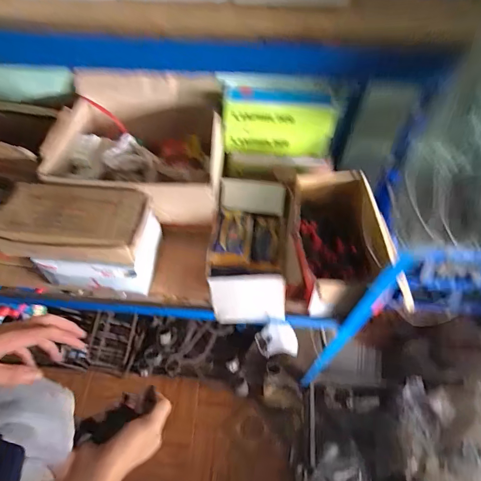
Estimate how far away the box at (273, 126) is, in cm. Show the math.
Edge pixels: (222, 117), (335, 125)
Physical size ≈ 26.6 cm
Size in pixels = √((335 - 222)² + (125 - 117)²) = 113 px
Focal length ≈ 370 px
Depth = focal length × physical size / size in pixels = 370 × 26.6 / 113 = 87.1 cm
